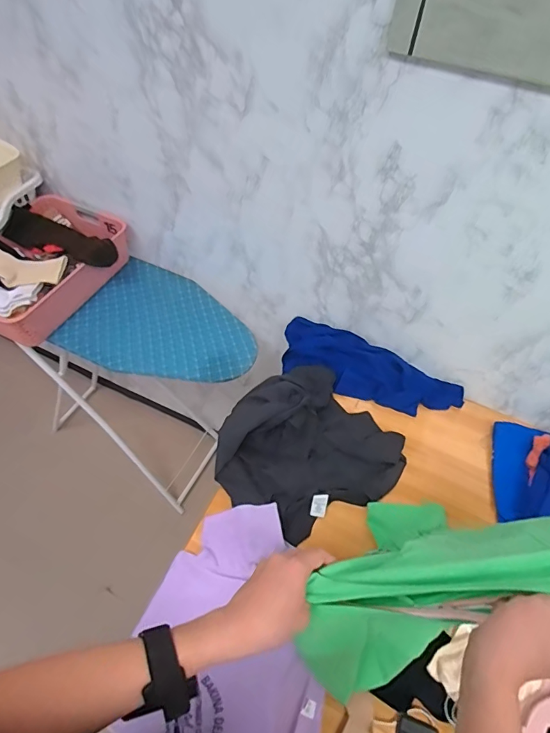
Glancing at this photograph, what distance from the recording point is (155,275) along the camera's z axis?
3.427 ft

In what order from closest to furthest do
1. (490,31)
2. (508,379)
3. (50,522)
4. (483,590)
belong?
(483,590), (490,31), (508,379), (50,522)

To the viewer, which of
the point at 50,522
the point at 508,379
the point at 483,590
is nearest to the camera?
the point at 483,590

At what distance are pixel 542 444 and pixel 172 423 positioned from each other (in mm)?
1162

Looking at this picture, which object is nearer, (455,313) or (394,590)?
(394,590)

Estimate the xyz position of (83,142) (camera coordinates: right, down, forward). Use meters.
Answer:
(-0.392, -0.459, 0.903)

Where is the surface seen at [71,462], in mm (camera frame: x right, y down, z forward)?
(-787, 370, 1710)

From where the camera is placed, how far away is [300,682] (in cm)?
62.3

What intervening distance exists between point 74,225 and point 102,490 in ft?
3.499

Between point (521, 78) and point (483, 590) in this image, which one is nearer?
point (483, 590)

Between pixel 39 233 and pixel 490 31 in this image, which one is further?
pixel 39 233

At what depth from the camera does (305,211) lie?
0.796 m

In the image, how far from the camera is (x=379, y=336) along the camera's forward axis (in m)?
0.921

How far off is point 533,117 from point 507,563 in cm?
53.0

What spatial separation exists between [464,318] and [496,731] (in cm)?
61.8

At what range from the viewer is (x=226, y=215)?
876mm

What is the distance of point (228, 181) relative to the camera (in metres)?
0.822

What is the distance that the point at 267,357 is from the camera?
129.8cm

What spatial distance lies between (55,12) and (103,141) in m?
0.203

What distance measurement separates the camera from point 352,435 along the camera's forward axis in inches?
32.91

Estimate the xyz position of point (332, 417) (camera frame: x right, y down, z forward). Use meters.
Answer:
(0.112, 0.099, 0.860)

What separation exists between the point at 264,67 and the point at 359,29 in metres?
0.151

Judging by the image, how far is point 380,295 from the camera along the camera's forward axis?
844 mm
